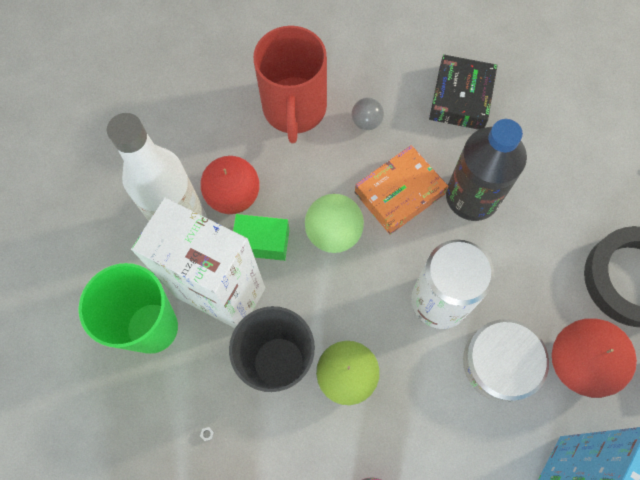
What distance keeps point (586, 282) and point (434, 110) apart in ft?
0.878

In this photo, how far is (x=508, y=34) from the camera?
84.8cm

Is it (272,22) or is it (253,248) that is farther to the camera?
(272,22)

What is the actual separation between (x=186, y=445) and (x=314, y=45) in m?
0.467

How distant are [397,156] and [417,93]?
0.111 metres

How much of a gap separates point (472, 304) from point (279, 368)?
0.225m

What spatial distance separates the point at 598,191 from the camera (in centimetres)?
77.4

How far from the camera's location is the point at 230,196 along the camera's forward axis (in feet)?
2.360

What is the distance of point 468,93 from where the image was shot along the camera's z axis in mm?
790

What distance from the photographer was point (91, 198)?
78.0 cm

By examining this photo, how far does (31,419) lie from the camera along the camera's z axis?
69.6 cm

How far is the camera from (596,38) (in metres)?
0.845

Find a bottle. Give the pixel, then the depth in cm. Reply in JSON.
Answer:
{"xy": [486, 170], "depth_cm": 65.5}

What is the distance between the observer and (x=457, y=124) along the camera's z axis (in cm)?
80.2

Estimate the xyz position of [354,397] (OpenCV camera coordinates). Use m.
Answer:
(0.035, 0.159, 0.652)

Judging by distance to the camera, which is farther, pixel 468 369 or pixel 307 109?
pixel 307 109

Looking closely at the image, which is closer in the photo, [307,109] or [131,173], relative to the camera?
[131,173]

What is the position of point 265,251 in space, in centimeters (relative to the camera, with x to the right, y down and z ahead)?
(-6.1, 1.3, 72.5)

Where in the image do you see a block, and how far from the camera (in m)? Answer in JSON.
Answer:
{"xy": [264, 235], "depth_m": 0.725}
